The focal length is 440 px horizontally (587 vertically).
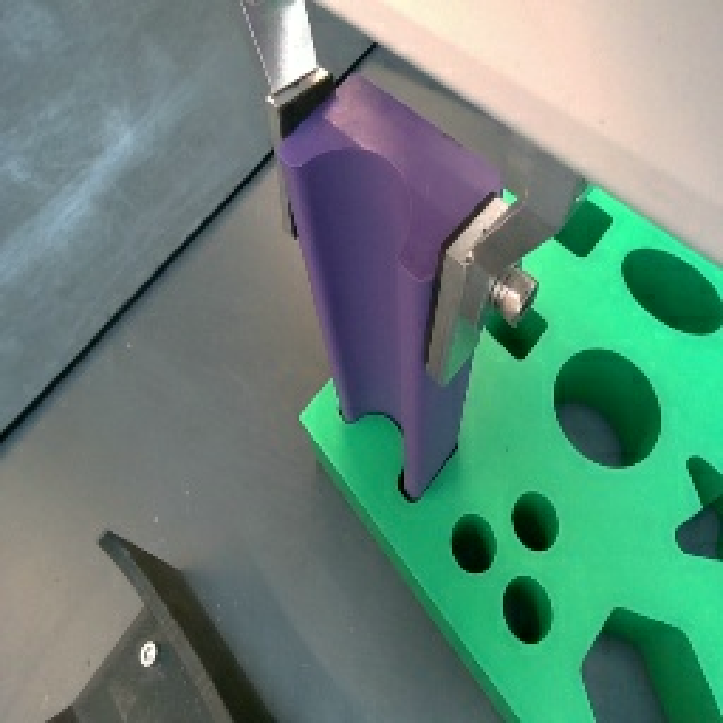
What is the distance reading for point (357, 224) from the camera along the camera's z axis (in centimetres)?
14.9

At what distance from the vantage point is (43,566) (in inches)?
11.61

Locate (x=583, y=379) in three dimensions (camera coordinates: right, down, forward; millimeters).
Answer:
(139, 8, 265)

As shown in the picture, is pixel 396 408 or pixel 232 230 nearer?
pixel 396 408

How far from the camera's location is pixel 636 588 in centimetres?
19.8

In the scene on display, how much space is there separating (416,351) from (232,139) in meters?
0.333

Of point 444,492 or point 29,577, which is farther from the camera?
point 29,577

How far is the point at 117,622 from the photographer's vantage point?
274 mm

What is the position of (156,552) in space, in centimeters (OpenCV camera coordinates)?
(-12.9, 9.4, 28.8)

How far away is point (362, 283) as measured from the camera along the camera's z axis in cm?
16.8

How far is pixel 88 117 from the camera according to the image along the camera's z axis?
1.170 ft

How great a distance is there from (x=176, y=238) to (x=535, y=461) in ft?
1.044

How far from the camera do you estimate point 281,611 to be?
0.264 m

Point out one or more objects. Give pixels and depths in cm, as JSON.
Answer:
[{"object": "board", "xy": [631, 354], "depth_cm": 24.2}, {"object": "block", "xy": [382, 283], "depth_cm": 16.4}]

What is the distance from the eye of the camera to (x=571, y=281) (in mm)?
265

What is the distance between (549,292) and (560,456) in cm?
7.9

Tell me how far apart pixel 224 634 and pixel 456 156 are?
0.793ft
